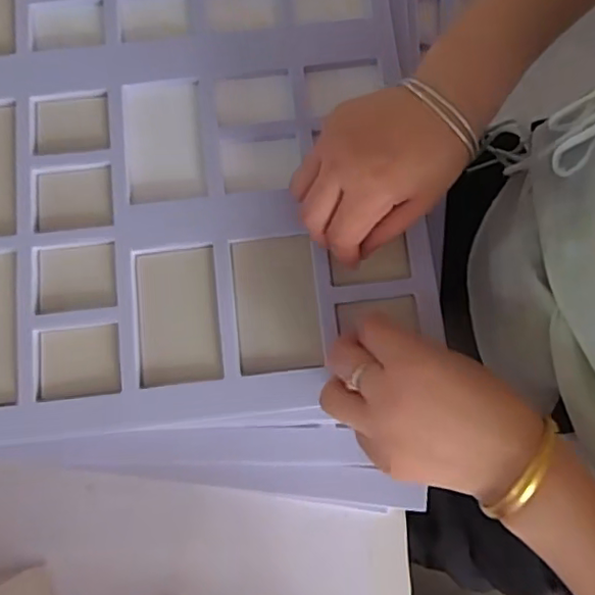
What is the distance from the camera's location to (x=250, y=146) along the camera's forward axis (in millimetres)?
420

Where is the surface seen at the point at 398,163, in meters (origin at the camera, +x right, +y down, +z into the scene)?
(0.055, -0.073, 0.321)

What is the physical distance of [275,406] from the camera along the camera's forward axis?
1.283ft

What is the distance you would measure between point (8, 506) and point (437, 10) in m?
0.509

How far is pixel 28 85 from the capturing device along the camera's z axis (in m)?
0.427

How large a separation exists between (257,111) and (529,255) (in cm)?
20.9

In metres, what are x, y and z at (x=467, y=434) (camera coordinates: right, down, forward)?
(0.088, 0.069, 0.313)

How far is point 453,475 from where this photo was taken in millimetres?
323

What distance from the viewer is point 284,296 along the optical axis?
16.04 inches

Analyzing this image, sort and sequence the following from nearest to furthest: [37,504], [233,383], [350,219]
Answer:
1. [350,219]
2. [233,383]
3. [37,504]

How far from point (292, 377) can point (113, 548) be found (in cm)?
19.1

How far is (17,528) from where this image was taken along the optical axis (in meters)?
0.448

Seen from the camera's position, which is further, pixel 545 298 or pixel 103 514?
pixel 103 514

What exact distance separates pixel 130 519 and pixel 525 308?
0.313 metres

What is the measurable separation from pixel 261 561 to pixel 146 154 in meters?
0.302

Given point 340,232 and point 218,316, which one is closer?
point 340,232

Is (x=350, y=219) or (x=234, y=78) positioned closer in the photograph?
(x=350, y=219)

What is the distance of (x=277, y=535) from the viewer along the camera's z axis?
45.2 centimetres

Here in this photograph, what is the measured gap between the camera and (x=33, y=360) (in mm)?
401

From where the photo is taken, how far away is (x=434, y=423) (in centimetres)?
31.4

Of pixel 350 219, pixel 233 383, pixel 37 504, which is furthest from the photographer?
pixel 37 504

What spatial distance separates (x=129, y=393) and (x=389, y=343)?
0.563 ft

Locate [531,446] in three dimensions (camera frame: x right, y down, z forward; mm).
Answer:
(120, 75, 312)
